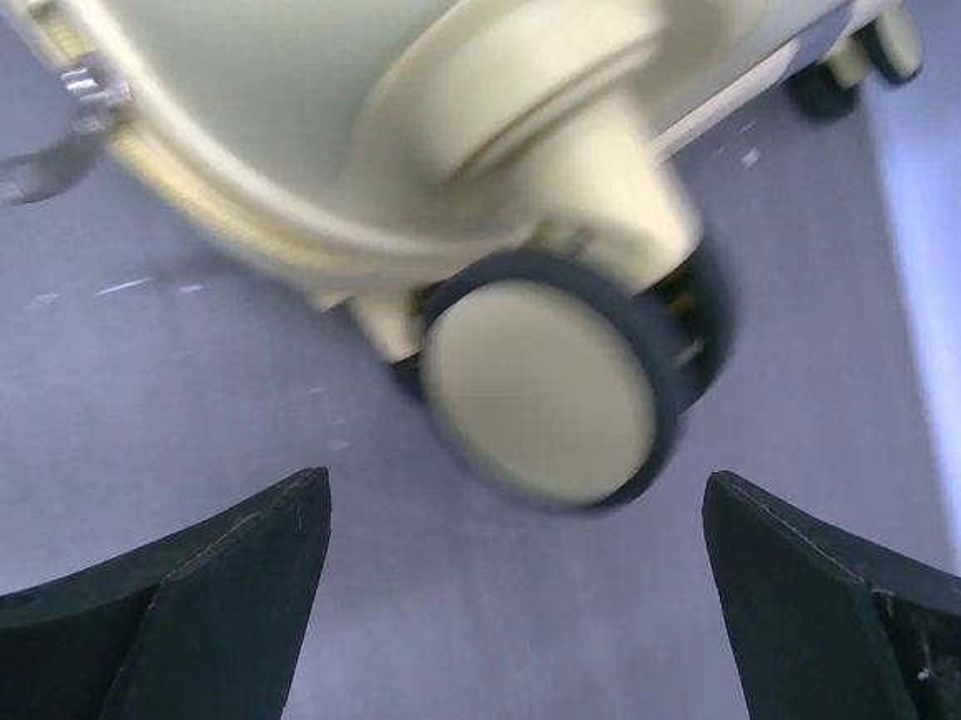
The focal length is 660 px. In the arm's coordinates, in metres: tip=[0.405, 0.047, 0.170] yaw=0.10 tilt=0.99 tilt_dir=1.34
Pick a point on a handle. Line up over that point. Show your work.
Handle: at (105, 98)
Where the gripper would land: (363, 459)
Error right in the image: about -0.084 m
Error up in the image: about 0.084 m
Image right, in the arm's axes = (cos(yaw), sin(yaw)) = (cos(0.10), sin(0.10)) = (0.995, 0.100)
Image up, in the arm's axes = (-sin(yaw), cos(yaw)) = (-0.100, 0.995)
Move = error right * image right + error up * image up = -0.084 * (0.995, 0.100) + 0.084 * (-0.100, 0.995) = (-0.092, 0.075) m
Goal = tip + move = (0.405, 0.047) + (-0.092, 0.075) = (0.313, 0.122) m
Distance to move = sqrt((-0.092)^2 + 0.075^2) = 0.119 m
Lined up to begin with (within 0.02 m)? 0.119 >= 0.02, so no
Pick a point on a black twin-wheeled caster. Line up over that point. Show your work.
Black twin-wheeled caster: at (885, 49)
Where the gripper would land: (363, 459)
Error right in the image: about 0.280 m
Error up in the image: about 0.227 m
Image right, in the arm's axes = (cos(yaw), sin(yaw)) = (cos(0.10), sin(0.10)) = (0.995, 0.100)
Image up, in the arm's axes = (-sin(yaw), cos(yaw)) = (-0.100, 0.995)
Move = error right * image right + error up * image up = 0.280 * (0.995, 0.100) + 0.227 * (-0.100, 0.995) = (0.256, 0.254) m
Goal = tip + move = (0.405, 0.047) + (0.256, 0.254) = (0.661, 0.301) m
Distance to move = sqrt(0.256^2 + 0.254^2) = 0.361 m
Lined up to begin with (within 0.02 m)? 0.361 >= 0.02, so no
